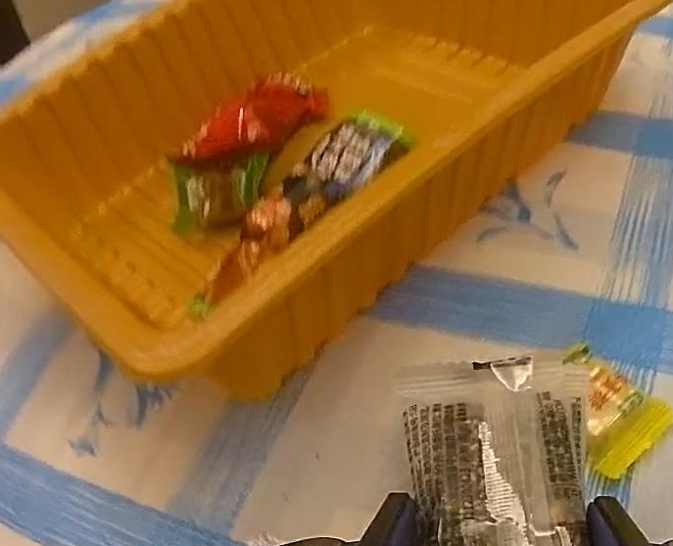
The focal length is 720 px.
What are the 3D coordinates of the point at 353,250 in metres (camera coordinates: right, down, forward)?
(0.005, -0.007, 0.222)

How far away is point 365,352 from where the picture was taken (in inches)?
9.80

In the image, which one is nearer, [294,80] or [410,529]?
[410,529]

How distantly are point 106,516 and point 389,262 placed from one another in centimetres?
12.9

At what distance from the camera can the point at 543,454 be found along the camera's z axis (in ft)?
0.445

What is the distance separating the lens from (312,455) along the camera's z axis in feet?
0.740

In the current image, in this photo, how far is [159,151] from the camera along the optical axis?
0.360 m

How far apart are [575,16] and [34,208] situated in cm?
26.7

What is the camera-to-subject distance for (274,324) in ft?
0.697

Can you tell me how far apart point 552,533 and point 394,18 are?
1.121 feet

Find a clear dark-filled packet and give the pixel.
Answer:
(493,530)

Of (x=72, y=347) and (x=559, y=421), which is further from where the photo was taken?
(x=72, y=347)

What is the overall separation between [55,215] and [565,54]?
0.238m

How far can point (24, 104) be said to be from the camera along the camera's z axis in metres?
0.316

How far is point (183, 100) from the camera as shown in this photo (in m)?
0.362

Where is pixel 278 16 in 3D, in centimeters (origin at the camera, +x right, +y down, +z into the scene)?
(-3.6, -13.9, 38.1)

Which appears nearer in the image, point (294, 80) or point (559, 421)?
point (559, 421)

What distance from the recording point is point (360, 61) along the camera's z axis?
1.281ft
